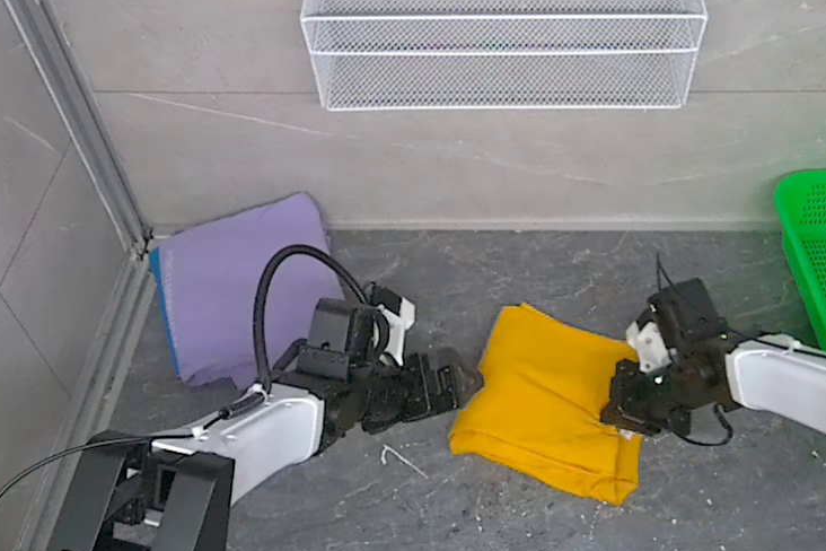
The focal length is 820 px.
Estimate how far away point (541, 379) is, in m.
1.021
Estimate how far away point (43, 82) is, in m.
1.026
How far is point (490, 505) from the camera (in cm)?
95.2
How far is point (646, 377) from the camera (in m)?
0.918
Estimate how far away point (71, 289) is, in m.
1.087
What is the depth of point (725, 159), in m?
1.173
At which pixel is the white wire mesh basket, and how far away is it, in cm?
(371, 43), 90.0 cm
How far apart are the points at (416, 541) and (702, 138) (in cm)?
66.0
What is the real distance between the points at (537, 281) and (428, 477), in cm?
33.7
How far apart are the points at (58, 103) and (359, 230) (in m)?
0.428
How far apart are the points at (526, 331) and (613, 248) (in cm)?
22.7
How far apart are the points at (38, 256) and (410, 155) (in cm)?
49.3
